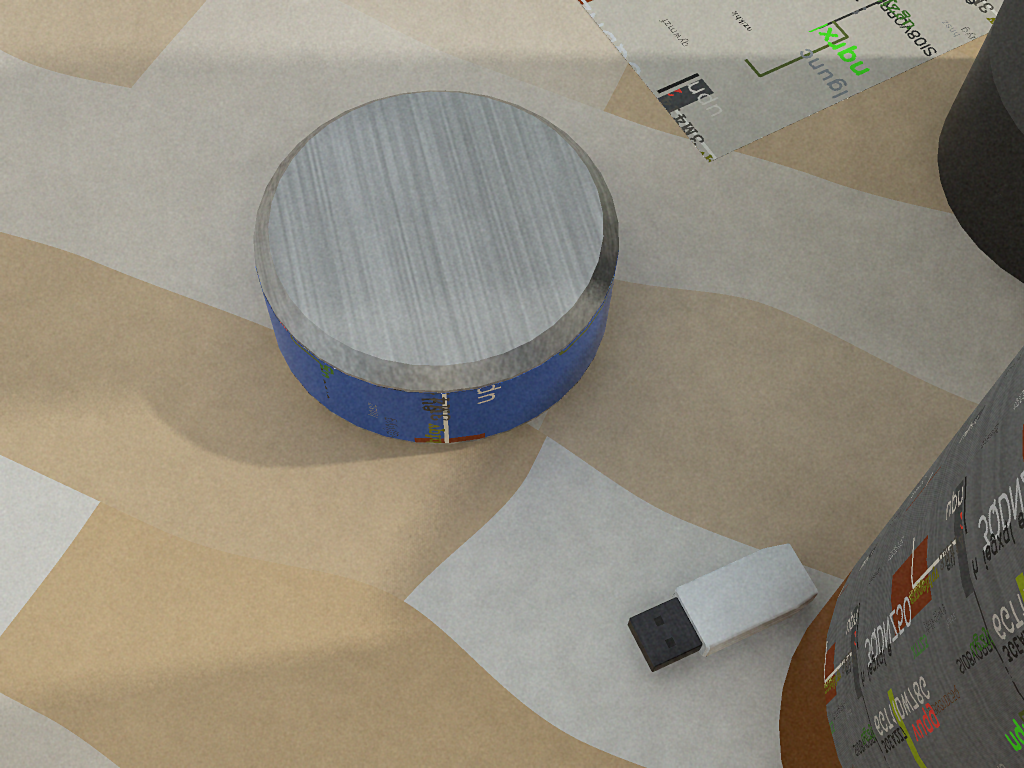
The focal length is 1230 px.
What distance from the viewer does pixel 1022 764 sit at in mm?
160

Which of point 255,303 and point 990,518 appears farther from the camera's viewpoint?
point 255,303

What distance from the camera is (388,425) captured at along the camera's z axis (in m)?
0.285

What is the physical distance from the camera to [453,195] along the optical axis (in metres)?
0.288

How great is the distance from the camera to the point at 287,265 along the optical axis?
27.7 cm

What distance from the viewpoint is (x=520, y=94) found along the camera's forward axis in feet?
1.142

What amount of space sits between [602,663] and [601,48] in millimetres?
180

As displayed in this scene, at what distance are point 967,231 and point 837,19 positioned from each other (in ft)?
0.263

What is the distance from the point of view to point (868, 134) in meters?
0.344

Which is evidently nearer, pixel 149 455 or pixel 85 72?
pixel 149 455

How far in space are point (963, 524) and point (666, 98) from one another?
0.690 ft

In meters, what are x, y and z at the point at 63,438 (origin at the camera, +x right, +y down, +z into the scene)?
(-0.107, 0.013, 0.294)

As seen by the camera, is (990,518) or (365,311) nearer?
(990,518)

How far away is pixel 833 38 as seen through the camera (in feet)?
1.183

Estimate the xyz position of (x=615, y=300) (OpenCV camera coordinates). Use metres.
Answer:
(0.027, -0.021, 0.316)

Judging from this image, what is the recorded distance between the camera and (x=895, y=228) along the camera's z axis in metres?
0.329

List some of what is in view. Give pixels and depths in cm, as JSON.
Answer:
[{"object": "can", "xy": [437, 265], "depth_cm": 27.8}]

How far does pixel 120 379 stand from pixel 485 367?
9.7cm
